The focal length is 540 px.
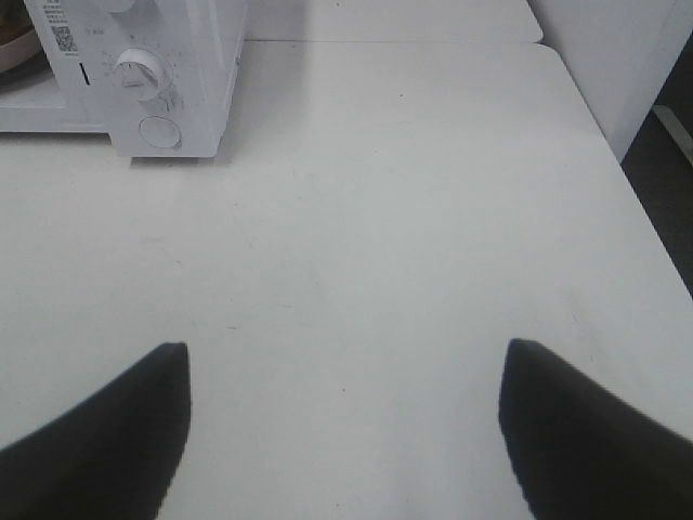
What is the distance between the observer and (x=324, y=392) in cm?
38.0

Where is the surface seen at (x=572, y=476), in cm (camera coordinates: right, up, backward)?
(3.7, -3.9, -9.0)

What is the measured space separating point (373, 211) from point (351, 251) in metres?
0.053

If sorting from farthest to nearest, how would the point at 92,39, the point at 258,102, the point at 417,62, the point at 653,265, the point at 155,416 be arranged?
1. the point at 417,62
2. the point at 258,102
3. the point at 653,265
4. the point at 92,39
5. the point at 155,416

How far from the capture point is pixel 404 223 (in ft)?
1.602

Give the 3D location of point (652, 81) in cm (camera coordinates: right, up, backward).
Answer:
(30.0, 15.3, -53.5)

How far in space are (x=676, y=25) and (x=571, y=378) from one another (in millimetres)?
517

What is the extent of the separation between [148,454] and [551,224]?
45.7cm

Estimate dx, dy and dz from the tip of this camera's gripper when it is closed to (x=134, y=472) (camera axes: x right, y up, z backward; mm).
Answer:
(-35, -7, 30)

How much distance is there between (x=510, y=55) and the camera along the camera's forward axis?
683 millimetres

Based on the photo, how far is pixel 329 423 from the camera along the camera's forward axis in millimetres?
365

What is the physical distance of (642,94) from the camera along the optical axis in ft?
1.792

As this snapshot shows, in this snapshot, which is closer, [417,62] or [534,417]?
[534,417]

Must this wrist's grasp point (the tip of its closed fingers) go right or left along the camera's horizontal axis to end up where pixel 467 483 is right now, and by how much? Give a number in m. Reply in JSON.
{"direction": "right", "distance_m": 0.076}

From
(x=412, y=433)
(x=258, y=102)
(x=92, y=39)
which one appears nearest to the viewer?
(x=412, y=433)

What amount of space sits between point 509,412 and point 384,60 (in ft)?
1.997

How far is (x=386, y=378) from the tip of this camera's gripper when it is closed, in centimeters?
27.7

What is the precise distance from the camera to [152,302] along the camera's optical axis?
1.397 ft

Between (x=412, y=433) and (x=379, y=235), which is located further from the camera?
(x=379, y=235)

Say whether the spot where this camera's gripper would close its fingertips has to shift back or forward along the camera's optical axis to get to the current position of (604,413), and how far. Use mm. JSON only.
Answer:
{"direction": "back", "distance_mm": 34}

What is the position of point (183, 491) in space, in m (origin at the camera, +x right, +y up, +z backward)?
(-0.100, -0.155, -0.336)

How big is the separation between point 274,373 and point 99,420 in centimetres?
31.3

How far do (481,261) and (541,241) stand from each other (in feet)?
0.206

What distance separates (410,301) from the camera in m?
0.432

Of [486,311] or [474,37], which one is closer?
[486,311]

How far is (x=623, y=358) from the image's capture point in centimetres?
40.4

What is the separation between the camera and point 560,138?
22.71 inches
